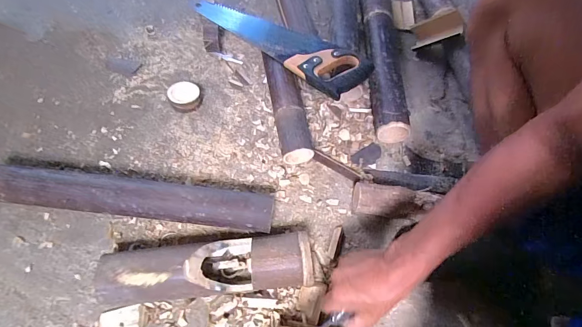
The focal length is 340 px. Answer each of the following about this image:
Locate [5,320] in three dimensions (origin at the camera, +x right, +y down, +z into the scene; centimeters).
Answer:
(-40.9, 22.4, 51.4)

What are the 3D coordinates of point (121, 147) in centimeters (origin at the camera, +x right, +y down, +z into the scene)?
(-31.4, -3.1, 65.1)

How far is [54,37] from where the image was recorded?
0.764 metres

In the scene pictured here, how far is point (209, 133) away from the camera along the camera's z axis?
2.214ft

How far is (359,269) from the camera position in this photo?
1.468 feet

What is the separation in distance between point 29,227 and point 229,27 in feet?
1.725

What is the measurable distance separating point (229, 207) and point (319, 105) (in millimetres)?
292

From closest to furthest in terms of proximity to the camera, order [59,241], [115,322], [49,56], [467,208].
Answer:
1. [467,208]
2. [115,322]
3. [59,241]
4. [49,56]

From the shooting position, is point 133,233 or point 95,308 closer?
point 95,308

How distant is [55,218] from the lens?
0.582 meters

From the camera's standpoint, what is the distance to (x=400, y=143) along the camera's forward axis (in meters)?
0.673

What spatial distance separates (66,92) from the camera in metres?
0.698

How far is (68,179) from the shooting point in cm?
55.3

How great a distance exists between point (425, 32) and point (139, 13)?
65.4 cm

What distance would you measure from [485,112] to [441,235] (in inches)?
7.26

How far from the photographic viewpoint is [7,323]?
1.679 feet

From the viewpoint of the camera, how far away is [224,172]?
0.637 m

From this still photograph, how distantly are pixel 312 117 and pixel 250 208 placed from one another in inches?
9.72

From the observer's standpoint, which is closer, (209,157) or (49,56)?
(209,157)

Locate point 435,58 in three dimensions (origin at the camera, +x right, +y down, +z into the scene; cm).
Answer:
(32.1, -23.4, 74.8)

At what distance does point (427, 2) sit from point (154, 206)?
2.533 feet

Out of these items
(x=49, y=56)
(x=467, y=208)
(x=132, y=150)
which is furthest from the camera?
(x=49, y=56)

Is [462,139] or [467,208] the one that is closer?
[467,208]
